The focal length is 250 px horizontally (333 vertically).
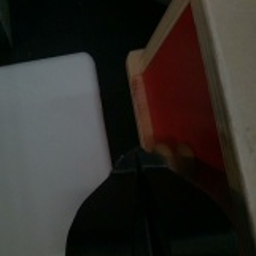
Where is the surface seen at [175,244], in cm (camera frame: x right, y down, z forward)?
(1.4, 2.5, 7.1)

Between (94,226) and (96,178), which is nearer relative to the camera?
(94,226)

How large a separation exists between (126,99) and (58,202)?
0.251 ft

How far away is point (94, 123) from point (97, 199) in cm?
9.8

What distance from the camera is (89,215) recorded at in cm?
8.1

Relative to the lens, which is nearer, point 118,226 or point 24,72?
point 118,226

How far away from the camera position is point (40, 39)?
0.184 meters

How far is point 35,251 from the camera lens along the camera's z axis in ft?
0.528

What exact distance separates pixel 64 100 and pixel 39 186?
4.9 cm

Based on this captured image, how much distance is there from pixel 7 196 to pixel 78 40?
9.8 cm

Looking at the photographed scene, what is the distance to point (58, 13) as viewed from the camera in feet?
0.622

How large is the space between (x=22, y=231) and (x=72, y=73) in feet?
0.292

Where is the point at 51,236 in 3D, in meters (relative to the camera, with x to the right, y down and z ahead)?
(-0.051, 0.055, 0.165)

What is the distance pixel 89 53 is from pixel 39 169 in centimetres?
7.5

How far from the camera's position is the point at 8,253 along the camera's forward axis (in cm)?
15.6

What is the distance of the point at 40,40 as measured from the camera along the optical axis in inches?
7.22

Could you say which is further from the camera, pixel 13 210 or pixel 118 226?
pixel 13 210

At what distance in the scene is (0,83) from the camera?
171mm

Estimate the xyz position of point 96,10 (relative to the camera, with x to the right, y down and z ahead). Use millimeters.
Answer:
(-25, -70, 198)

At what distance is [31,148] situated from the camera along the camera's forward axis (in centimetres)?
17.0

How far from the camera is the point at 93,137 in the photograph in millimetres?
182
